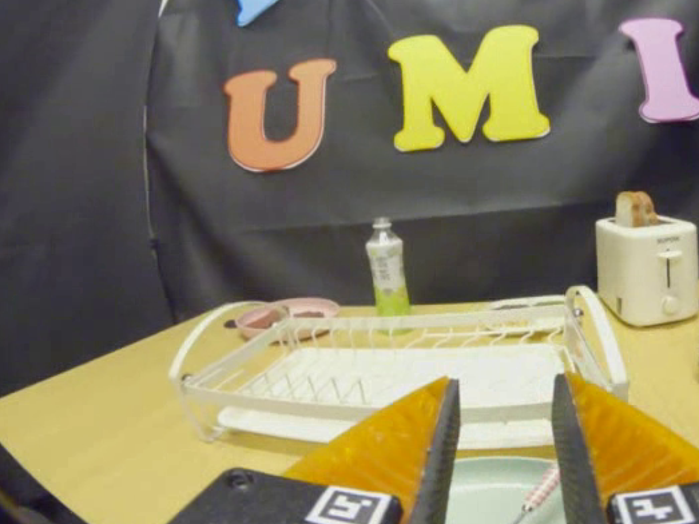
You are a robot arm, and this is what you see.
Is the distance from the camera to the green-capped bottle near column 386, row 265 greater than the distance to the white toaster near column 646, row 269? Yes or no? Yes.
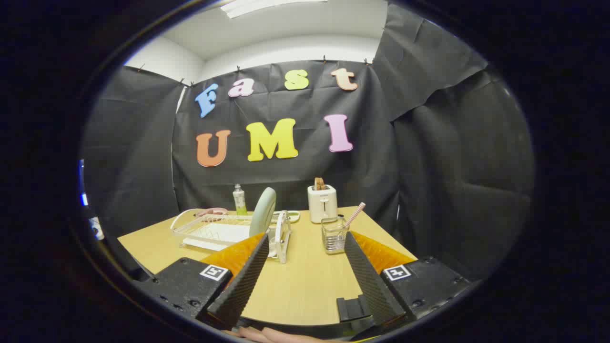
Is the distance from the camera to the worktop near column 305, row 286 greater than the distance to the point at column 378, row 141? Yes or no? No.
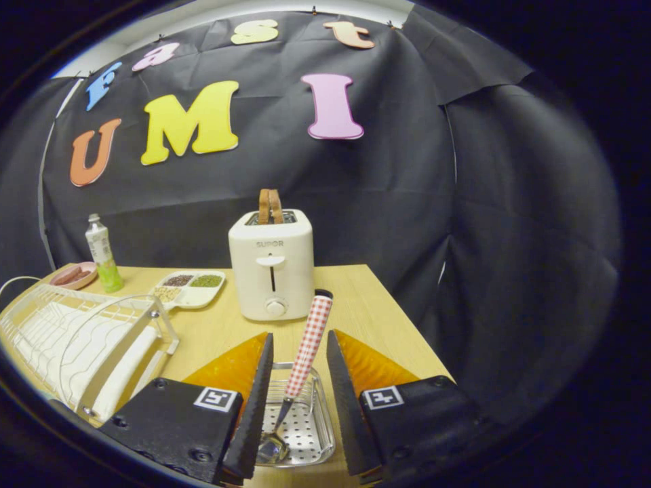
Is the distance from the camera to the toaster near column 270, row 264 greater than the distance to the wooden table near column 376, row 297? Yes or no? No.
